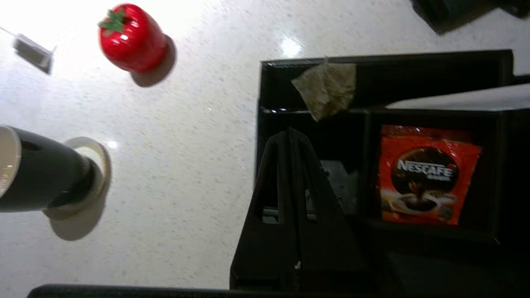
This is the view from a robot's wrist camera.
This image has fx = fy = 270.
In this photo, the way the Nescafe sachet must go, left or right, to reach the brownish tea bag at [327, 89] is left.
Toward the Nescafe sachet, the black compartment box at [372, 62] must move in the image in this vertical direction: down.
The position of the black compartment box at [372, 62], relative to the brownish tea bag at [327, 89] in the camera's left/right, up/down and forward/back directions, is 3.2 centimetres to the right, 1.9 centimetres up and 0.0 centimetres back.
